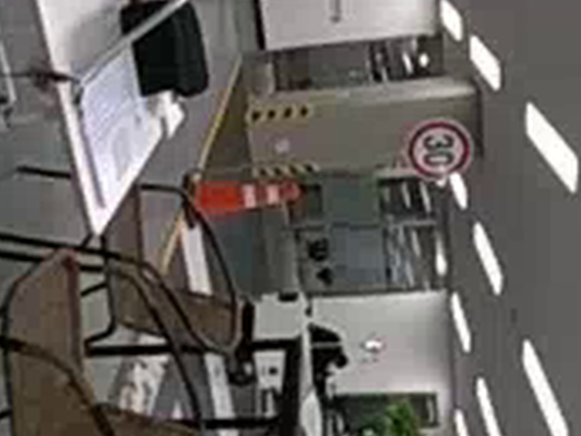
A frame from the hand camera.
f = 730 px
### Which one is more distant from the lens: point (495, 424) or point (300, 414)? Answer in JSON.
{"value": "point (495, 424)"}

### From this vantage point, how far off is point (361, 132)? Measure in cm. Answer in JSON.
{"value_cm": 847}

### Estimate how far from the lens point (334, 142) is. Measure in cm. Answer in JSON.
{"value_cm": 852}

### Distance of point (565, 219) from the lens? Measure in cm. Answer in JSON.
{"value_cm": 573}

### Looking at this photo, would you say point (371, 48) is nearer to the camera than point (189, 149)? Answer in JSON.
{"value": false}

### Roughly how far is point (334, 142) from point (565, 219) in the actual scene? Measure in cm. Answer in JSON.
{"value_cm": 331}

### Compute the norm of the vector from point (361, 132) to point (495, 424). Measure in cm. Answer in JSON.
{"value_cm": 384}

